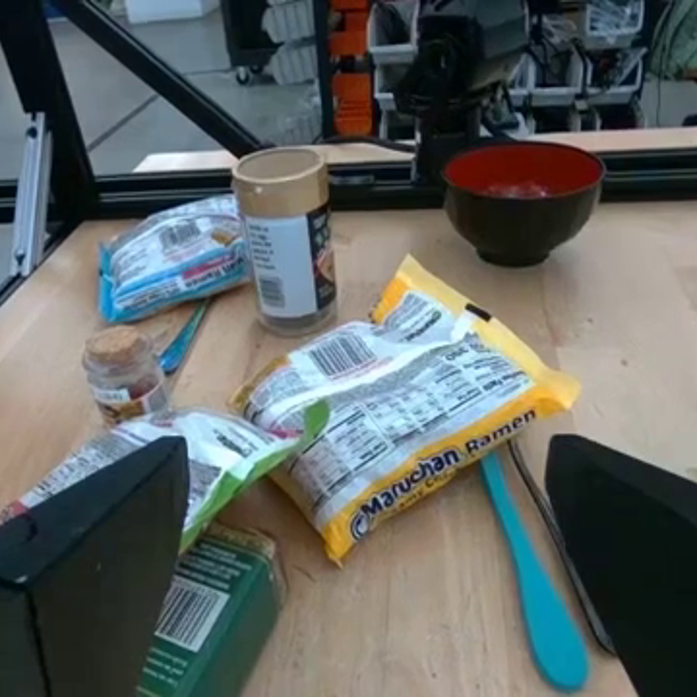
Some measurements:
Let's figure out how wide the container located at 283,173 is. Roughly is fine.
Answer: 5 centimetres
